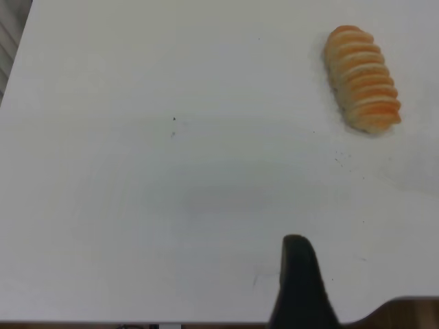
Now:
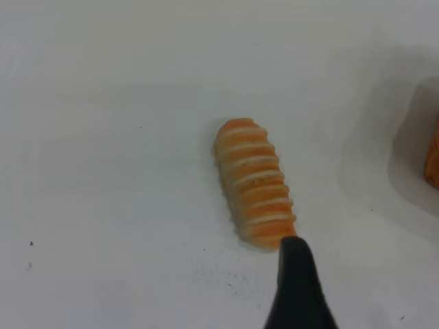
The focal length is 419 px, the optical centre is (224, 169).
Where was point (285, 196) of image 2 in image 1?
[390, 84]
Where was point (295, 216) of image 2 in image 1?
[399, 103]
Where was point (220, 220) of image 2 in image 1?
[328, 111]
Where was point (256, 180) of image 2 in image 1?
[363, 70]
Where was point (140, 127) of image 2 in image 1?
[258, 41]
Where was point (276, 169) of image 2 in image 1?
[382, 64]
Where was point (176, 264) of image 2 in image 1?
[291, 141]
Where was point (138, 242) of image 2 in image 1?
[259, 124]
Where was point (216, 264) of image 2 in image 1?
[326, 142]
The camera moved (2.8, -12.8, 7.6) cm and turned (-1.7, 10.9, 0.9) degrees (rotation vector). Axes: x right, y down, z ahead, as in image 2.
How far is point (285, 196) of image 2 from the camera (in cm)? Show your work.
Same point in image 1: (390, 84)
Lens distortion: small
With the camera's turn undone = (390, 84) rotated by (1.7, -10.9, -0.9) degrees = (303, 74)
Parallax in y = 74 − 196 = -122 px
Pixels from centre = 74 − 169 = -95 px
Depth = (focal length × move down − pixels from centre × move ahead) ÷ parallax = (419 × (-12.8) − (-95) × 7.6) ÷ (-122) = (-5363.2 − (-722)) ÷ (-122) = -4641.2 ÷ (-122) = 38.0 cm
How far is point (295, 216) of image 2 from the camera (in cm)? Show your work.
Same point in image 1: (399, 103)
Lens distortion: small
With the camera's turn undone = (399, 103) rotated by (1.7, -10.9, -0.9) degrees = (311, 92)
Parallax in y = 92 − 216 = -124 px
Pixels from centre = 92 − 169 = -77 px
Depth = (focal length × move down − pixels from centre × move ahead) ÷ parallax = (419 × (-12.8) − (-77) × 7.6) ÷ (-124) = (-5363.2 − (-585.2)) ÷ (-124) = -4778 ÷ (-124) = 38.5 cm
